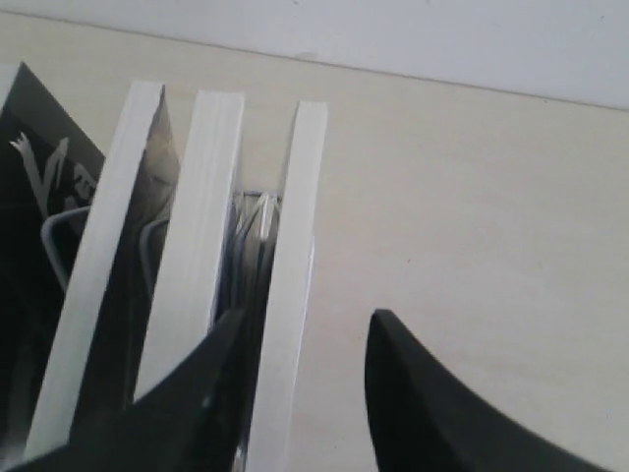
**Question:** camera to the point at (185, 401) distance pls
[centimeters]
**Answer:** 7.6cm

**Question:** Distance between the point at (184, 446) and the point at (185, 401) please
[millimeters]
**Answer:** 13mm

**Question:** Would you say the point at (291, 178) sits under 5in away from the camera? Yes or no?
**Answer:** no

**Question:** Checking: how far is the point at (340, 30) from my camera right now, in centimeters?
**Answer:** 40.1cm

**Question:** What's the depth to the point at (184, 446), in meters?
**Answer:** 0.063m

